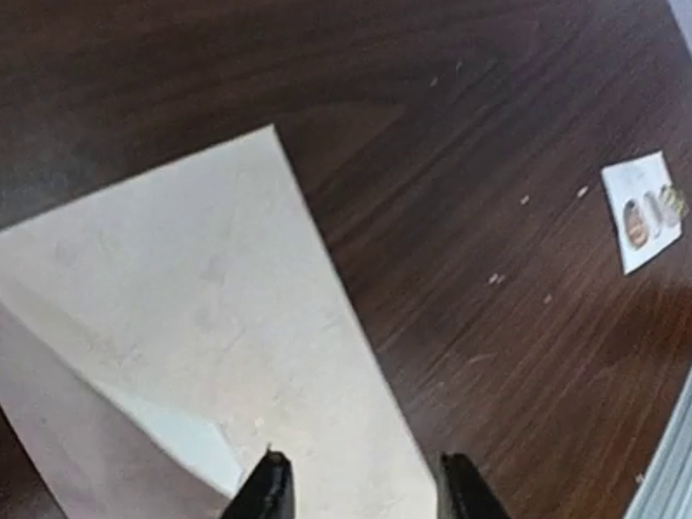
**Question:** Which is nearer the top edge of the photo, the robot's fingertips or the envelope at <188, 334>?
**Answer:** The envelope at <188, 334>.

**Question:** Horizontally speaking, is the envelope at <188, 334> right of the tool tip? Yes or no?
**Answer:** No.

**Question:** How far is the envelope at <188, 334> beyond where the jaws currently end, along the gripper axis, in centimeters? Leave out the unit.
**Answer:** 6.1

